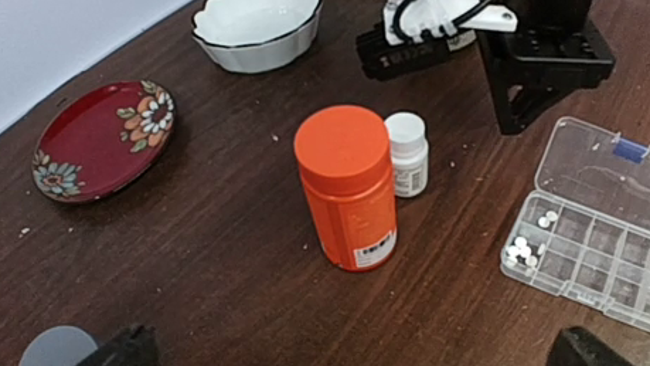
<question>in the photo, which way should the gripper shift sideways to get in line with the small white bottle located at 405,126?</question>
<answer>right</answer>
<question>Quick check: is the orange bottle located at 343,152 more than 0.4 m away from the fingertips on the gripper, as the crow flies? Write 1 for yes and 0 for no.</question>
<answer>0</answer>
<question>so is the red plate located at 109,135 within 0.8 m of the fingertips in a straight line or what? Write 1 for yes and 0 for no.</question>
<answer>1</answer>
<question>Looking at this image, if the gripper moves 0.096 m forward, will the fingertips stop short of the small white bottle located at 405,126? Write 1 for yes and 0 for no.</question>
<answer>1</answer>
